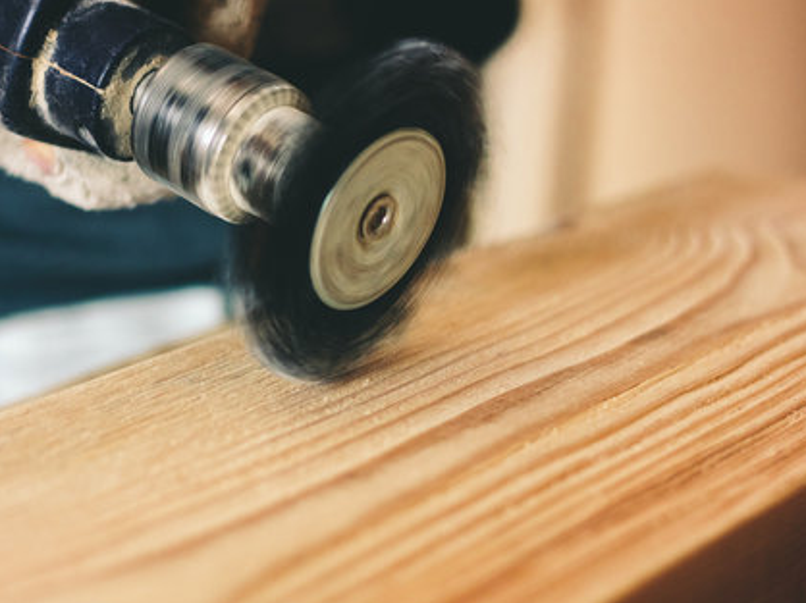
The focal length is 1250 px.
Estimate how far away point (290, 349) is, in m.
0.36
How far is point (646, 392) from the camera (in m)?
0.38
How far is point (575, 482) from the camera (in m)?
0.34
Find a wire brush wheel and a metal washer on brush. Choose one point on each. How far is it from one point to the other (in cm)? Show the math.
Wire brush wheel: at (363, 212), depth ≈ 33.5 cm
Metal washer on brush: at (376, 218), depth ≈ 34.2 cm
Gap in the image plane ≈ 0.4 cm
Depth gap = 34.2 − 33.5 = 0.7 cm
Straight-line distance = √(gap in the image plane² + depth gap²) = √(0.4² + 0.7²) = 0.8 cm
